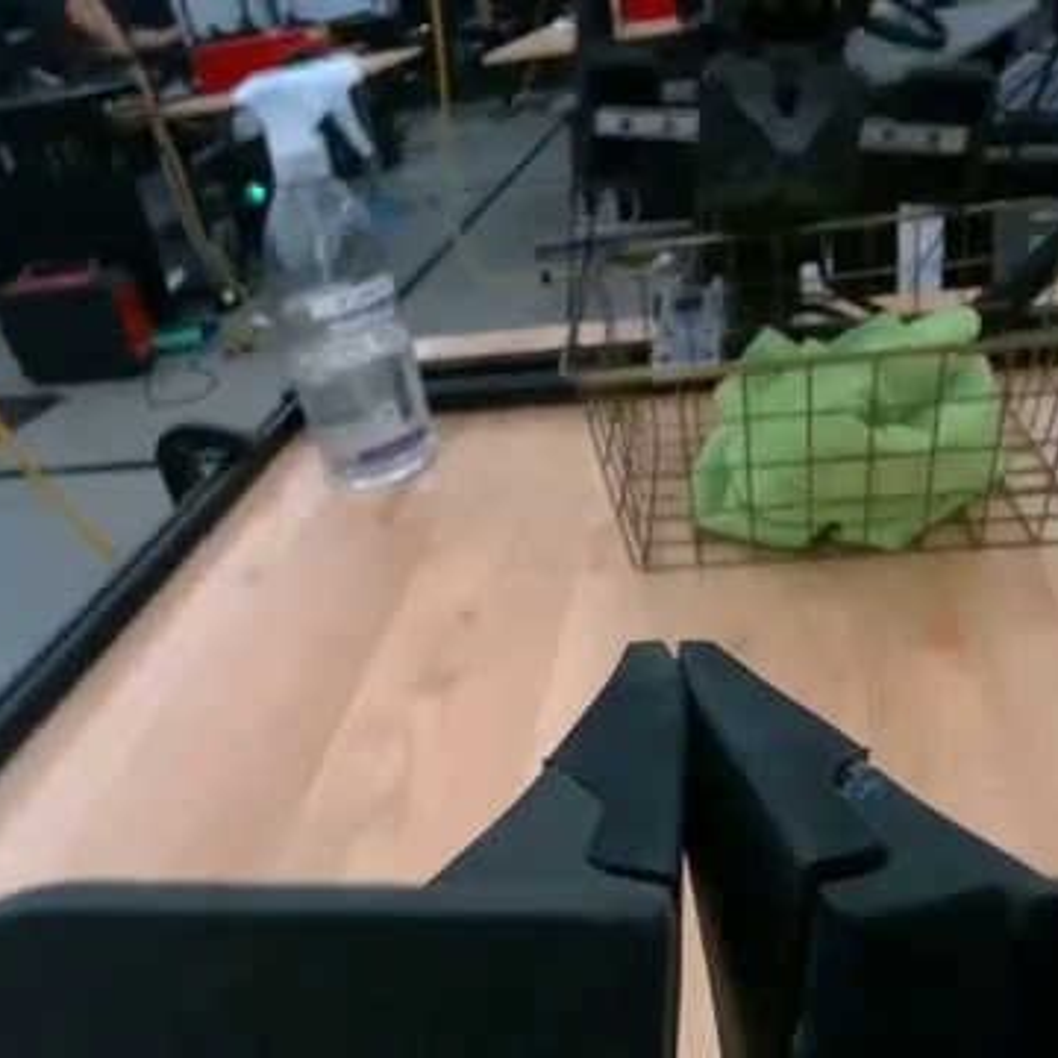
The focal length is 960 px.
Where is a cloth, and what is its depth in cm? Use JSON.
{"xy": [853, 445], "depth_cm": 45.8}
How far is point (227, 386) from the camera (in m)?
3.57
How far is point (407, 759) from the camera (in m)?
0.42
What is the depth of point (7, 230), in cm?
389.0
